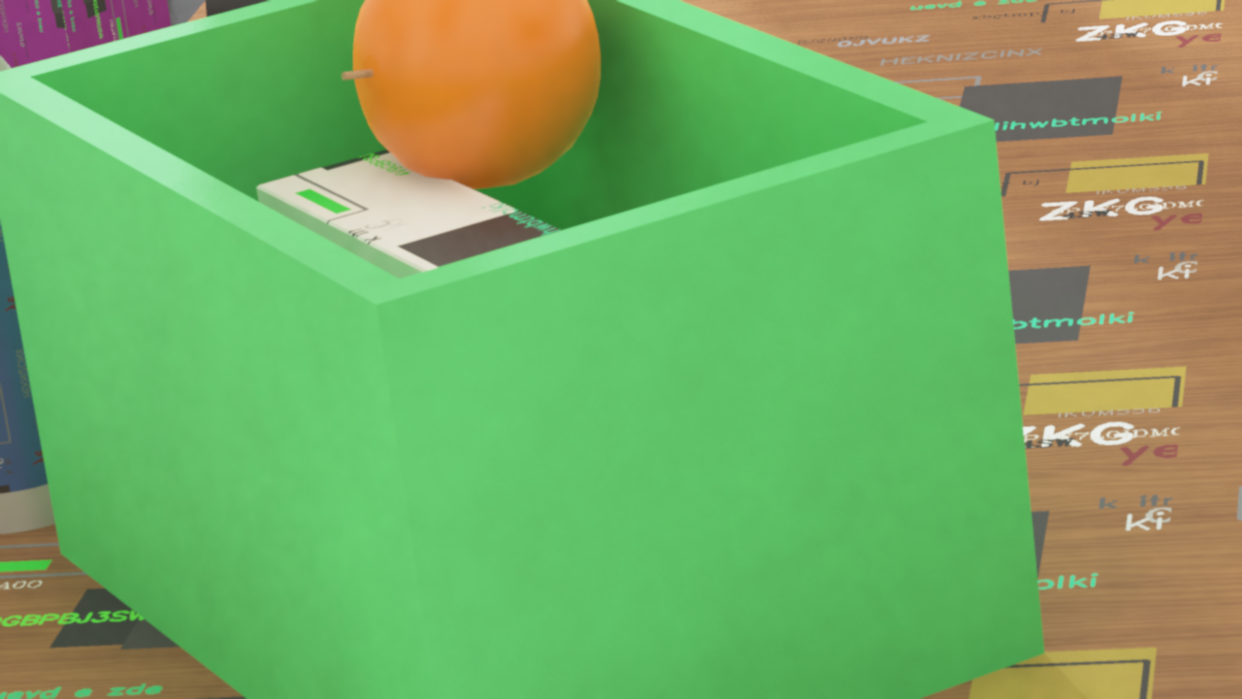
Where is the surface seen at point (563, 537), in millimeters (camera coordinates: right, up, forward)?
(-16, -53, 1228)

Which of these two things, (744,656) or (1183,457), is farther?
(1183,457)

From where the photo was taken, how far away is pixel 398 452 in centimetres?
119.5

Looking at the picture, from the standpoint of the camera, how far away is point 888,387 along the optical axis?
1.269 metres

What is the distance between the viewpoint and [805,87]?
132.9 cm

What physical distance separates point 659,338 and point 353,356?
0.087 metres

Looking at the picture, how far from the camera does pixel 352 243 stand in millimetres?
1372

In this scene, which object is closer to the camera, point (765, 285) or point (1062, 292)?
point (765, 285)

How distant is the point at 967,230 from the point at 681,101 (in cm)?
16.4

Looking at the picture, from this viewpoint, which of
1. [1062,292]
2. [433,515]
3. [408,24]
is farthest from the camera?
[1062,292]

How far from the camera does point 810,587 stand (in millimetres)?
1274

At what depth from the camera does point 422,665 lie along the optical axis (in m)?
1.222

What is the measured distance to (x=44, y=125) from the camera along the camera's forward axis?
138.2cm

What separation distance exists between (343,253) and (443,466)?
6.8cm

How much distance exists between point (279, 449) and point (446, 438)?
0.090 metres

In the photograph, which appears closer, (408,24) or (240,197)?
(240,197)

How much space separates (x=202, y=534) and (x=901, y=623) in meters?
0.223

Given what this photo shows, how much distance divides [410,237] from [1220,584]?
10.72 inches

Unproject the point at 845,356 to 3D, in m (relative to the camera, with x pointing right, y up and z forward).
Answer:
(0.065, -0.002, 1.259)

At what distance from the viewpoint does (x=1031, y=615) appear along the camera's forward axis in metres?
1.317

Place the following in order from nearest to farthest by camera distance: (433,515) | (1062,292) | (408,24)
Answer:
(433,515) → (408,24) → (1062,292)

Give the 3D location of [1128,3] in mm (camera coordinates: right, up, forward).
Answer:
(224, 153, 1936)

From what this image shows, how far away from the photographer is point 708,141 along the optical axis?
139.5 centimetres
